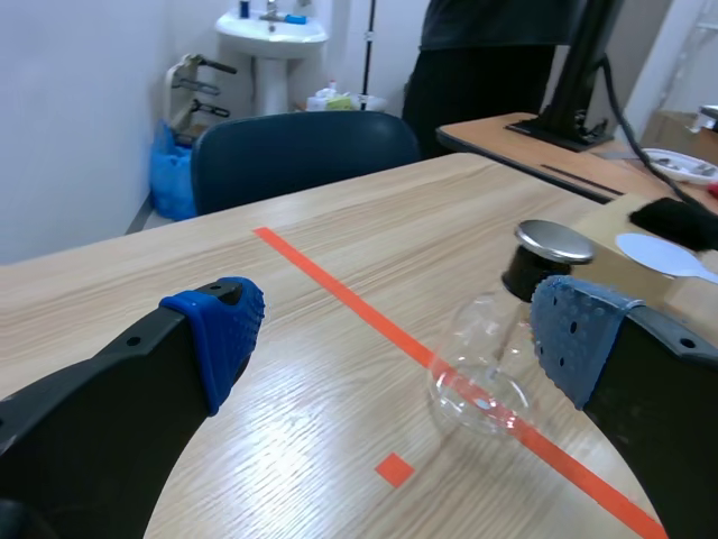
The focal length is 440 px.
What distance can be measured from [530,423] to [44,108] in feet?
4.795

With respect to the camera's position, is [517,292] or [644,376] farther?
[517,292]

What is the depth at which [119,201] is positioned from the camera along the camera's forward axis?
1.662 metres

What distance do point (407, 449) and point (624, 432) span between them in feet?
0.799

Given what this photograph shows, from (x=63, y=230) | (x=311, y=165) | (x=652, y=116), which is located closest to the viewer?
(x=311, y=165)

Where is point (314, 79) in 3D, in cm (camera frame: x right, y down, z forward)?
(-26.1, -108.5, 238.3)

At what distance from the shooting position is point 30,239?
1.168 meters

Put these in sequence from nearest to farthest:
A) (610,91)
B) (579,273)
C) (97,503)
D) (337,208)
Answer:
(97,503), (579,273), (337,208), (610,91)

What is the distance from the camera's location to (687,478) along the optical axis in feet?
0.246

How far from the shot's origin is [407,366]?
0.381m

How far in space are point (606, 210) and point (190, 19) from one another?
2515 mm

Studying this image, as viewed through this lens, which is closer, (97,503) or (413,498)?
(97,503)

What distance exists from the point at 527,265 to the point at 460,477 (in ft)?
0.498

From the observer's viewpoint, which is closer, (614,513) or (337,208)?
(614,513)

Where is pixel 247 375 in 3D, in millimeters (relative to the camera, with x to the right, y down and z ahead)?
(-92, 77, 350)

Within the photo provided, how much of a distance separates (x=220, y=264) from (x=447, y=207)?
0.344 meters

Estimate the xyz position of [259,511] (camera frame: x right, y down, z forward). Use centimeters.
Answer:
(-6.3, 14.1, 26.6)

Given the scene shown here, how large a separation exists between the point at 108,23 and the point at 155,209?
0.726m

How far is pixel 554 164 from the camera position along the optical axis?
0.881 metres

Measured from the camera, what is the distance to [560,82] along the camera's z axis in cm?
102.3

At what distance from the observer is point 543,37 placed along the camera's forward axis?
1101 millimetres

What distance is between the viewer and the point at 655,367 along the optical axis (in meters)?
0.080

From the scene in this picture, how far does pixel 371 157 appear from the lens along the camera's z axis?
74.9 centimetres
